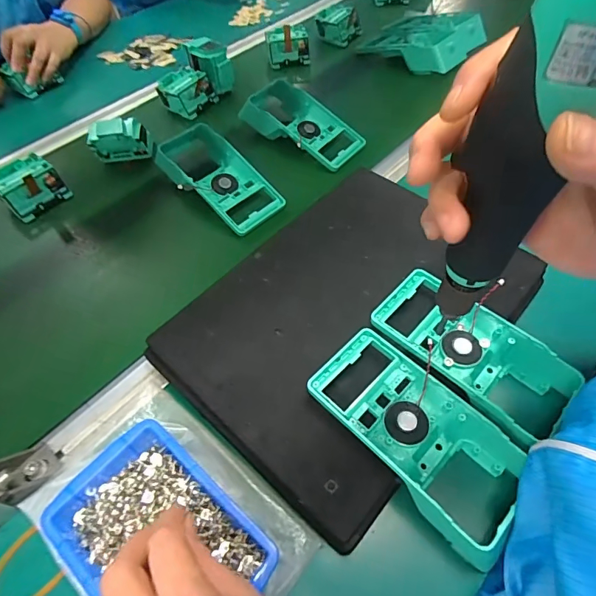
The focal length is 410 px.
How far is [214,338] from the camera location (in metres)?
0.392

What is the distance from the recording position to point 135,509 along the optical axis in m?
0.309

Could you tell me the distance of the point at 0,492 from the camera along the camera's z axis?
316mm

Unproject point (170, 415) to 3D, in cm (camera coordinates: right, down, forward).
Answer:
(-11.5, 10.6, 37.2)

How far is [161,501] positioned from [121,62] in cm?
79.1

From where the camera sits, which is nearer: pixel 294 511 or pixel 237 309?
pixel 294 511

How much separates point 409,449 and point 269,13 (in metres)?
0.939

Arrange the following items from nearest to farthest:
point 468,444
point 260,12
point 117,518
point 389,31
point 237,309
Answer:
point 117,518
point 468,444
point 237,309
point 389,31
point 260,12

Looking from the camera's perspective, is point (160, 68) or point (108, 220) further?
point (160, 68)

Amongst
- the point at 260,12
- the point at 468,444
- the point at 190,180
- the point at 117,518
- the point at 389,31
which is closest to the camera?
the point at 117,518

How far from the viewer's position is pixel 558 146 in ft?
0.440

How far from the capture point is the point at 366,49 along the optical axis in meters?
0.762

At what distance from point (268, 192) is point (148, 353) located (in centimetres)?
26.1

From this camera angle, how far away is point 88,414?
0.389 m

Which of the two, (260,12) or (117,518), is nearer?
(117,518)

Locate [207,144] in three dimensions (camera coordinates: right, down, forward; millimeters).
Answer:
(-128, -216, 584)

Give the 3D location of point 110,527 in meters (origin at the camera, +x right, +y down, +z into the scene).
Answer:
(-0.136, 0.166, 0.300)

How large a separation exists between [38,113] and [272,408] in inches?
26.73

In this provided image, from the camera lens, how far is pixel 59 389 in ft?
1.704

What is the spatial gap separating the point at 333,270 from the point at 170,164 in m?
0.266

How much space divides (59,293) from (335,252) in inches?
13.97

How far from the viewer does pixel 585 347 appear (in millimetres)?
419

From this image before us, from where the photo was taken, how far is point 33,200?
54.1 centimetres
